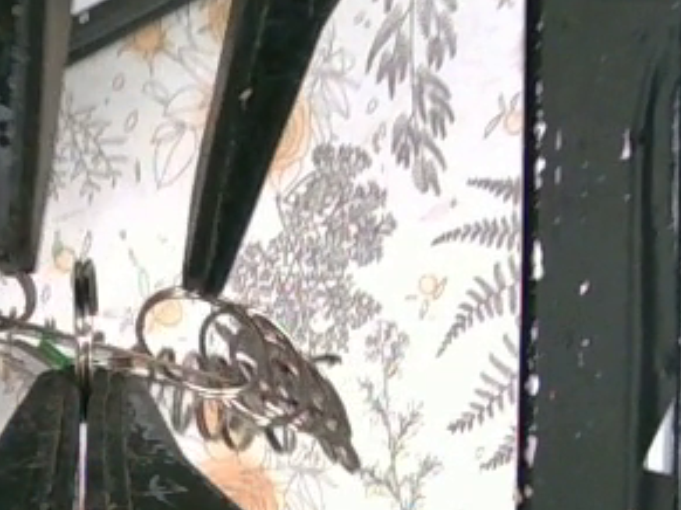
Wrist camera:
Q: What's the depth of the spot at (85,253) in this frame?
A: 36 centimeters
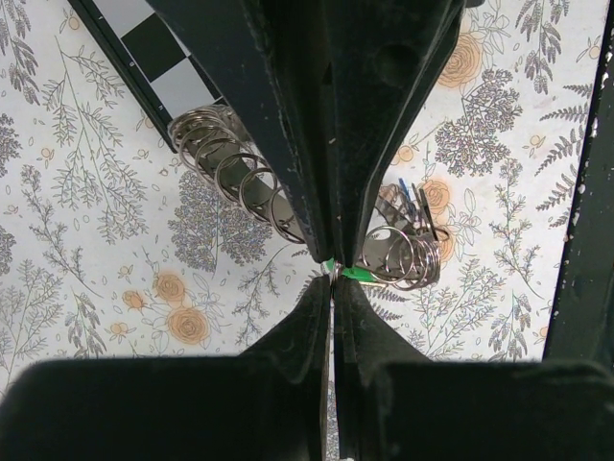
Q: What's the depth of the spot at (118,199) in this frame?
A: 37 centimeters
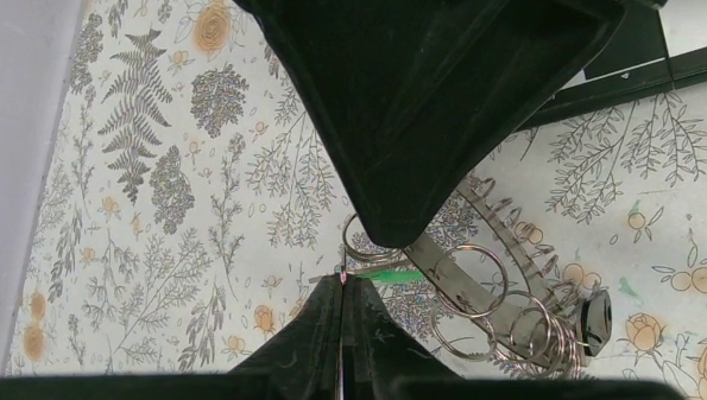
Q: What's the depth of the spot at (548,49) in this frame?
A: 10 centimeters
